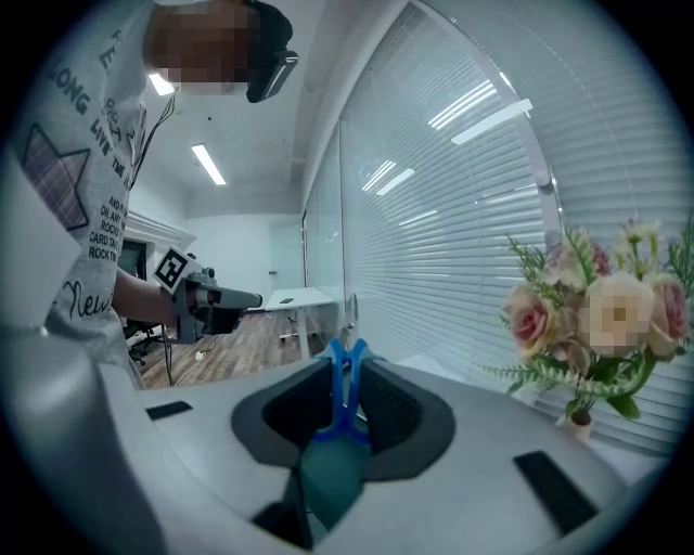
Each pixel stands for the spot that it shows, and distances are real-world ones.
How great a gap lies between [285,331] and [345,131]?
2895mm

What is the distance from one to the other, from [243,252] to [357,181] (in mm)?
3757

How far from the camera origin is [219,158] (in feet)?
7.73

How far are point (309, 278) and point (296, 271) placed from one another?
1.17 m

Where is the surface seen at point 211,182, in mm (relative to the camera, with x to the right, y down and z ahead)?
(-3364, -2346, 3035)

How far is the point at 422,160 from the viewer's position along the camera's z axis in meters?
0.45

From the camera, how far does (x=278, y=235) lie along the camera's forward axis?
387.3 centimetres

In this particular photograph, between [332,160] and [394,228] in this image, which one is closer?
[394,228]

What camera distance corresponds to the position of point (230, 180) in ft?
10.38

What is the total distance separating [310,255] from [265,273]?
1766 mm

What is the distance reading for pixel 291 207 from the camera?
394.3cm

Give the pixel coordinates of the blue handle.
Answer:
(347, 394)

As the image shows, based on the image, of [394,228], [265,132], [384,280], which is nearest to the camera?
[394,228]

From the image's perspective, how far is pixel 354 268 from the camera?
40.79 inches

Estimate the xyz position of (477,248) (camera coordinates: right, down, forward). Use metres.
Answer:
(0.316, -0.068, 0.331)

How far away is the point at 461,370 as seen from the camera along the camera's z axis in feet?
1.19

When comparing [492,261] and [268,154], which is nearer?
[492,261]

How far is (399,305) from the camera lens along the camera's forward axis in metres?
0.63
